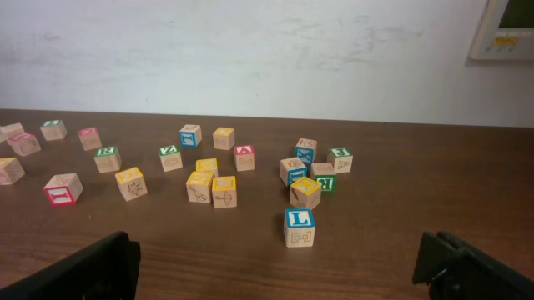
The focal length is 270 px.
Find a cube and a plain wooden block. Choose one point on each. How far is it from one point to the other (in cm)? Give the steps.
Cube: at (223, 187), depth ≈ 35.5 cm
Plain wooden block: at (198, 182), depth ≈ 36.4 cm
Gap across the image ≈ 3.4 cm
Depth gap = 36.4 - 35.5 = 0.9 cm
Distance = √(gap across the image² + depth gap²) = √(3.4² + 0.9²) = 3.5 cm
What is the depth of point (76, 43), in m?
0.595
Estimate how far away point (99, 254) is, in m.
0.072
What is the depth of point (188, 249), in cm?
30.5
